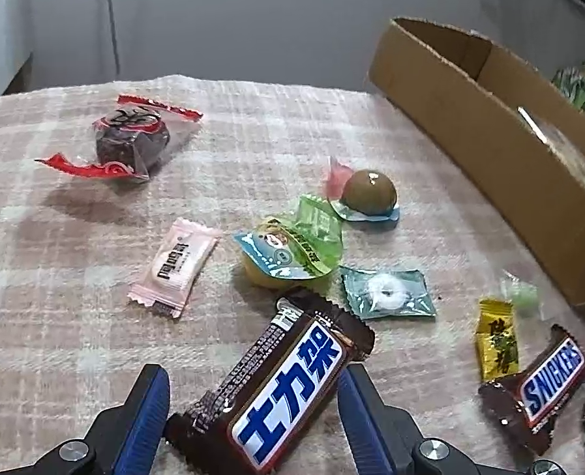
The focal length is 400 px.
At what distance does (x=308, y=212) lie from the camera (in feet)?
0.61

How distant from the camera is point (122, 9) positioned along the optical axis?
0.52m

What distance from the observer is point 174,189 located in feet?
0.62

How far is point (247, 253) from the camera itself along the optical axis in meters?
0.15

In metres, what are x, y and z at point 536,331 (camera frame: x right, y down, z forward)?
(0.133, 0.047, 0.183)

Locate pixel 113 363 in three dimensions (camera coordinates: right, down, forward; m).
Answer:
(-0.062, 0.044, 0.125)

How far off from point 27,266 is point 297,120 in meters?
0.18

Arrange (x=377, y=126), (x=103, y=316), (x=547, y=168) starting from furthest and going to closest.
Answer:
1. (x=377, y=126)
2. (x=547, y=168)
3. (x=103, y=316)

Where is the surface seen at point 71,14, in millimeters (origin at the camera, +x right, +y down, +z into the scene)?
(-339, -367, 498)

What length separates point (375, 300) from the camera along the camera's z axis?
16.6 centimetres

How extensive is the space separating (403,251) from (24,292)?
0.17 m

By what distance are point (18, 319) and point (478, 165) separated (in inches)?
10.68

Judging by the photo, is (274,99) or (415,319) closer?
(415,319)

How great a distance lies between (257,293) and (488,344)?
10.7cm

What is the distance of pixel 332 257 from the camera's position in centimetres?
16.4

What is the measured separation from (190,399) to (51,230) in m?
0.10

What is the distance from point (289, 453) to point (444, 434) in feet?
0.21

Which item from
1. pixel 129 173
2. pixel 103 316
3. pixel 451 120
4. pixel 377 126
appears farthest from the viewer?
pixel 377 126

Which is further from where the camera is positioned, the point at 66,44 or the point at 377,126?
the point at 66,44

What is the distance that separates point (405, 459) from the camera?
0.07 m

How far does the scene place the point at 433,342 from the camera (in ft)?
0.54

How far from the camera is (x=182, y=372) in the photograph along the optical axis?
0.427 ft

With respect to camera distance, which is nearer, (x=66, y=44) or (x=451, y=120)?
(x=451, y=120)
